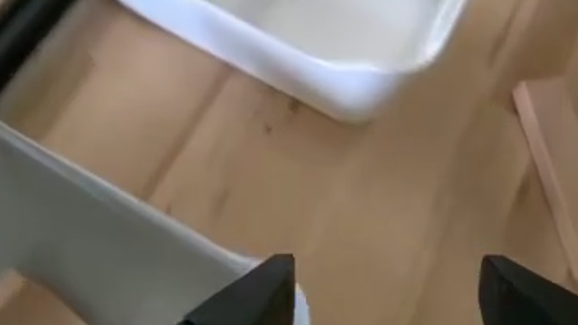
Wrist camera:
Of pixel [389, 312] and pixel [541, 39], the one in front from the camera's view is pixel [389, 312].
Judging by eye, pixel [329, 232] is 28 centimetres from the camera.
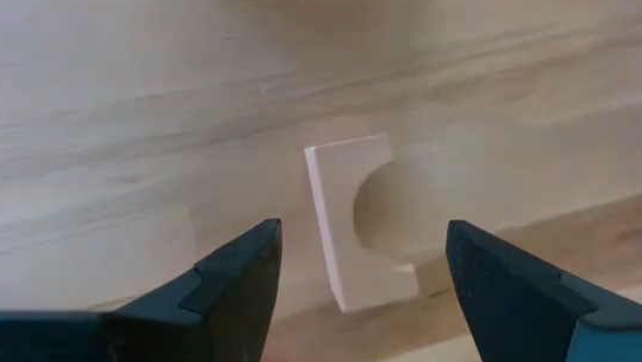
Judging by eye, pixel [18, 245] is 15 centimetres from the camera.
